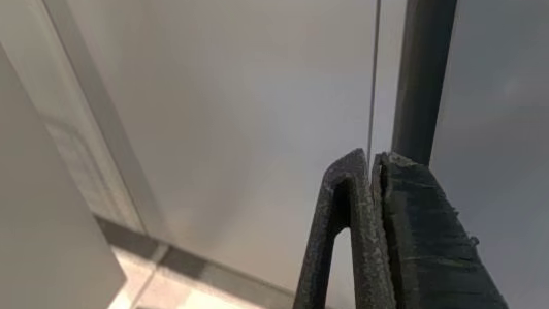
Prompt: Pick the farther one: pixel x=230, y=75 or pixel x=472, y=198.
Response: pixel x=230, y=75

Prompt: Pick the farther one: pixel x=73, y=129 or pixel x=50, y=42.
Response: pixel x=73, y=129

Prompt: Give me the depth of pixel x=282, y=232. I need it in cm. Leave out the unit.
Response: 71.3

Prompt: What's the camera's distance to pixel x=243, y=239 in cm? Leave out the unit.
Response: 76.6

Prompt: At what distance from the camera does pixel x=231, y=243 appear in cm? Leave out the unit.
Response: 78.6

